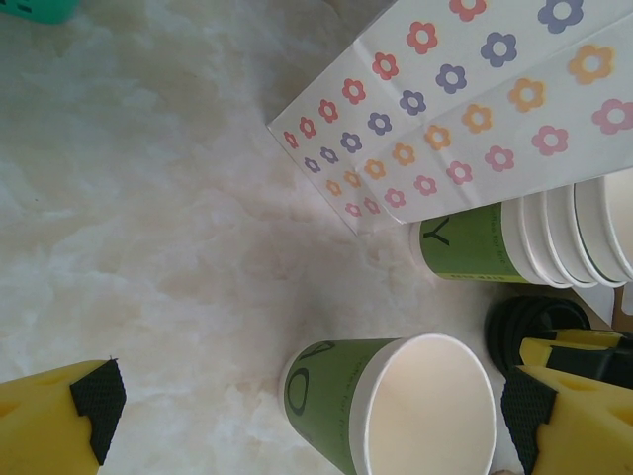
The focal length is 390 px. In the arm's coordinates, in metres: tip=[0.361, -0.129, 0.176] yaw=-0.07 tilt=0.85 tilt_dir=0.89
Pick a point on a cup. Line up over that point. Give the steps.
Cup: pixel (403, 406)
Where the gripper would land: (162, 345)
Gap right in the image ≈ 0.138 m
Gap up in the image ≈ -0.037 m
Image right, in the arm's axes = (cos(yaw), sin(yaw)) = (cos(-0.07), sin(-0.07)) = (0.998, -0.070)
Image up, in the arm's axes = (-sin(yaw), cos(yaw)) = (0.070, 0.998)
Move = gap right · image right + gap up · image up = 0.138 · (0.998, -0.070) + (-0.037) · (0.070, 0.998) = (0.135, -0.047) m
Target = tip + move = (0.361, -0.129) + (0.135, -0.047) = (0.496, -0.176) m
Length of the move = √(0.135² + (-0.047)²) = 0.143 m
Lined up already (within 0.02 m)? 0.143 ≥ 0.02, so no
